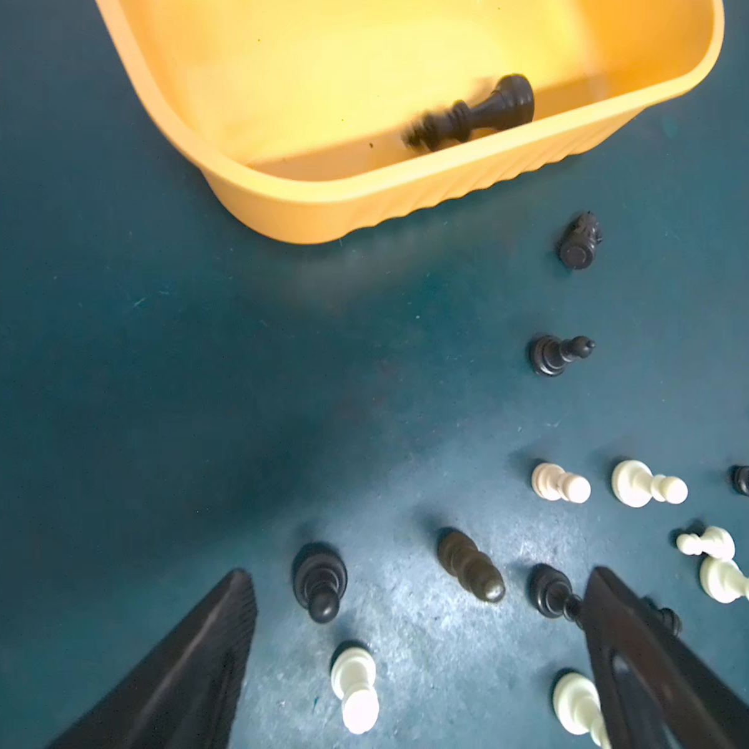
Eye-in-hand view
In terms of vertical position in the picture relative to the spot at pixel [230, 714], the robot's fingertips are further up.
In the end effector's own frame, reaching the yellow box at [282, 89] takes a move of 61 mm to the left, 106 mm up and 160 mm forward.
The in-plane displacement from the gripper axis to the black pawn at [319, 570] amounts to 37 mm to the left and 50 mm down.
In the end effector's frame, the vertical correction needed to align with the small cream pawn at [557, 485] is 40 mm down.
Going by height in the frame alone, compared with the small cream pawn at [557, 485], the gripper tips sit lower.
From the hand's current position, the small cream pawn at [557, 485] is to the right.
